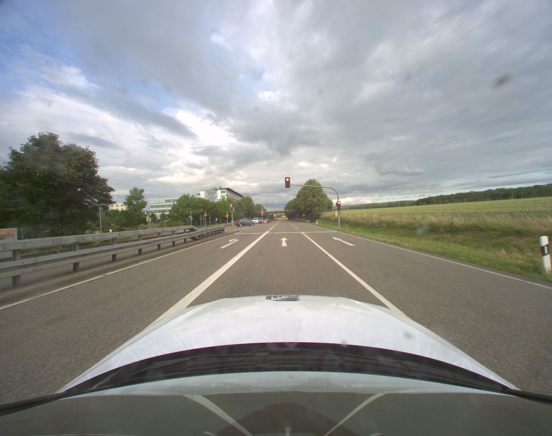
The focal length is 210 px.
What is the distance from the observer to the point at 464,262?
6.54 m

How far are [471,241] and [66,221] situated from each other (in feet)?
94.4

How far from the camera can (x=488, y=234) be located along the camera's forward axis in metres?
10.4

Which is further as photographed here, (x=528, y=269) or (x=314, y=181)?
(x=314, y=181)

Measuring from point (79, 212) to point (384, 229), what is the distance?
90.1ft

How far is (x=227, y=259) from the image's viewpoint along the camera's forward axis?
761 cm

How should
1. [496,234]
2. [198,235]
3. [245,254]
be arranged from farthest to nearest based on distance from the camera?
1. [198,235]
2. [496,234]
3. [245,254]

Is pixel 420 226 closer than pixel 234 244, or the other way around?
pixel 234 244

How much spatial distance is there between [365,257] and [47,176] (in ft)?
71.7

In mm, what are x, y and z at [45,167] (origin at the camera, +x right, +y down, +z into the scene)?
(-17033, -3572, 14999)

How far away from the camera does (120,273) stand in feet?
19.8

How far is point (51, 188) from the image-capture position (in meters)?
15.9

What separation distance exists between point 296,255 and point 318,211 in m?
54.9

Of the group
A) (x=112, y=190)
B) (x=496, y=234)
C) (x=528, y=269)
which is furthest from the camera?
(x=112, y=190)

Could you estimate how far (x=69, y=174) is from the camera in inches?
615

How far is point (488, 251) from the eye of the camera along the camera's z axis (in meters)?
9.00

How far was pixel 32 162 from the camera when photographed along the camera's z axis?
14.6 m

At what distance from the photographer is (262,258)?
7678 millimetres

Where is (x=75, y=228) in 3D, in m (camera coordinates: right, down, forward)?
(-18.07, 1.02, 18.21)

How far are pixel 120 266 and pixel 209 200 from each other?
76933mm

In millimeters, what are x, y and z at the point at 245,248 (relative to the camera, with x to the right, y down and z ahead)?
(-1753, 1559, 10409)

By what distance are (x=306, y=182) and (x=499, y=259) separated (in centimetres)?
6065

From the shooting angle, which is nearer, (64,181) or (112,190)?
(64,181)
